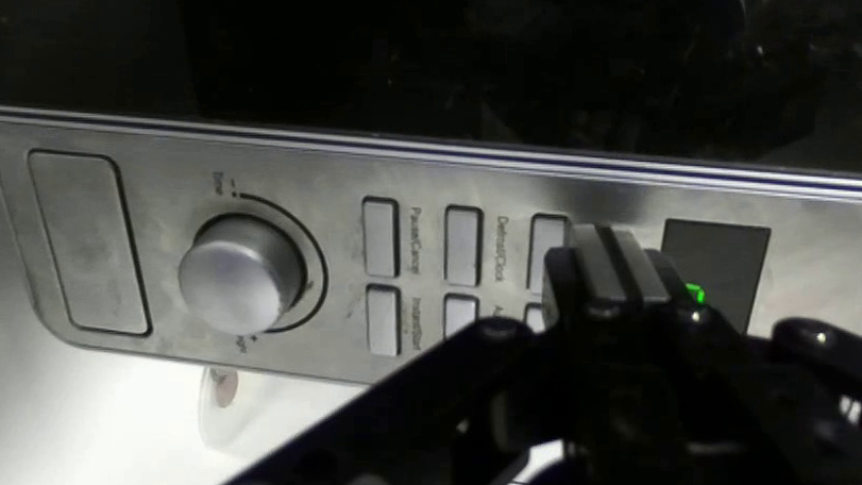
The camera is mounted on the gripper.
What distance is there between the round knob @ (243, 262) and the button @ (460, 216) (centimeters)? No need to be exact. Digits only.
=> 6
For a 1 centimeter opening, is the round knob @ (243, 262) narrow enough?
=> no
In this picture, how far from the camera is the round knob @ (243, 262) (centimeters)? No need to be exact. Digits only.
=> 19
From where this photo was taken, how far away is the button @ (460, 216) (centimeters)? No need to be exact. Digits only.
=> 19
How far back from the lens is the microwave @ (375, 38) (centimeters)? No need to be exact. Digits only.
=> 18
